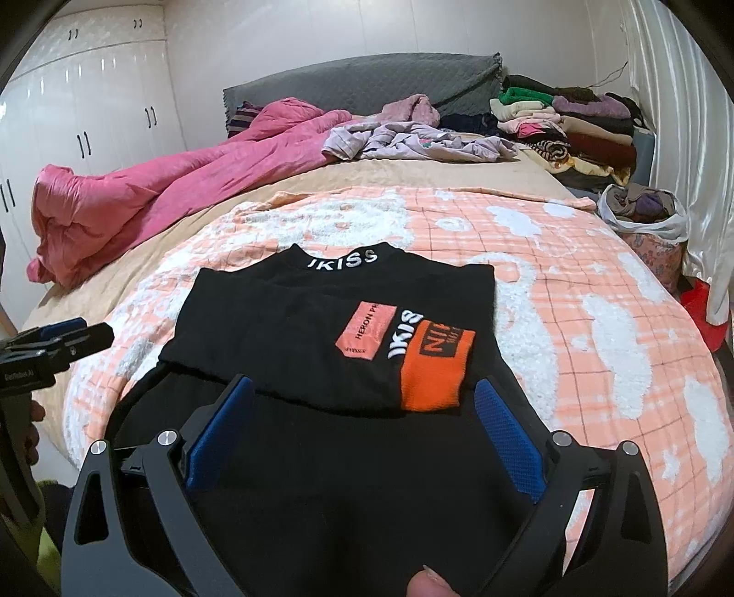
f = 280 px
### Estimate how far from the lens the pink quilt at (x=161, y=193) is. A rough figure will do. Reply in plain English.
Its depth is about 0.76 meters.

### So which is further, the spot at (x=327, y=475) or the spot at (x=320, y=378)? Reply in plain English.
The spot at (x=320, y=378) is more distant.

### From the camera's point of view, which is nearer: the spot at (x=311, y=127) or the spot at (x=587, y=350)? Reply in plain English.
That would be the spot at (x=587, y=350).

### Hey, which is nearer the camera, the spot at (x=600, y=295) or the spot at (x=236, y=181)? Reply in plain English.
It looks like the spot at (x=600, y=295) is nearer.

### The spot at (x=508, y=349) — depth? A rough figure will do. Reply in plain English.
0.24 meters.

